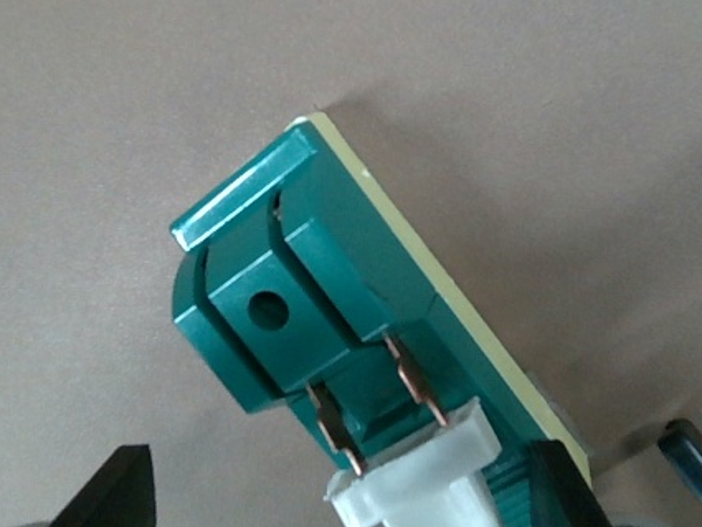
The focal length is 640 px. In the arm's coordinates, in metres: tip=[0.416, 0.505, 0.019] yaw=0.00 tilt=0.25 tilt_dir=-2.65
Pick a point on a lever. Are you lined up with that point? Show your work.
Lever: pixel (423, 508)
Spot straight below the gripper: (343, 453)
Gap right in the picture ≈ 0.024 m
Gap up in the picture ≈ 0.005 m, ignoring height (the point only appears below the landing spot because of the viewpoint)
Picture right, in the arm's axes = (cos(yaw), sin(yaw)) = (cos(0.00), sin(0.00)) = (1.000, 0.000)
Picture up, in the arm's axes = (-sin(yaw), cos(yaw)) = (0.000, 1.000)
Move = gap right * picture right + gap up * picture up = 0.024 * (1.000, 0.000) + 0.005 * (0.000, 1.000) = (0.024, 0.005) m
Target = tip + move = (0.416, 0.505) + (0.024, 0.005) = (0.440, 0.510) m
Distance to move = sqrt(0.024^2 + 0.005^2) = 0.025 m
Lined up (within 0.02 m)? 0.025 >= 0.02, so no
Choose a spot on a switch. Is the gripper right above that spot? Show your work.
Switch: pixel (299, 299)
Spot straight below the gripper: (343, 453)
Gap right in the picture ≈ -0.001 m
Gap up in the picture ≈ 0.051 m
Picture right, in the arm's axes = (cos(yaw), sin(yaw)) = (cos(0.00), sin(0.00)) = (1.000, 0.000)
Picture up, in the arm's axes = (-sin(yaw), cos(yaw)) = (0.000, 1.000)
Move = gap right * picture right + gap up * picture up = -0.001 * (1.000, 0.000) + 0.051 * (0.000, 1.000) = (-0.001, 0.051) m
Target = tip + move = (0.416, 0.505) + (-0.001, 0.051) = (0.415, 0.556) m
Distance to move = sqrt((-0.001)^2 + 0.051^2) = 0.051 m
Lined up (within 0.02 m)? 0.051 >= 0.02, so no
